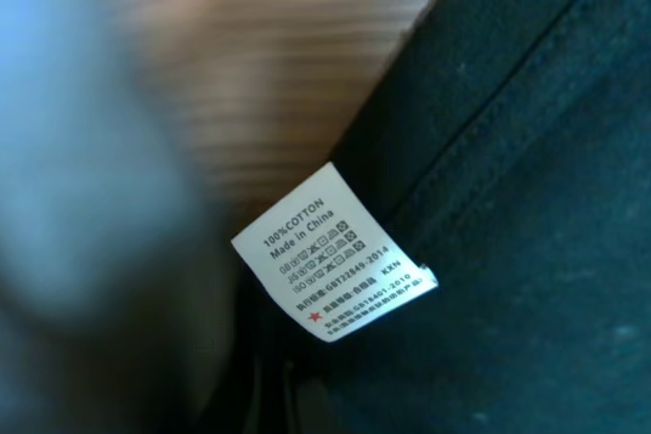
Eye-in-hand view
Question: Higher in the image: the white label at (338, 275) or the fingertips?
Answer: The white label at (338, 275).

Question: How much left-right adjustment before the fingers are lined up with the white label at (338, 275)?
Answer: Right by 0.6 in.

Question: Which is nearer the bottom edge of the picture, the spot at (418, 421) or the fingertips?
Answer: The spot at (418, 421).

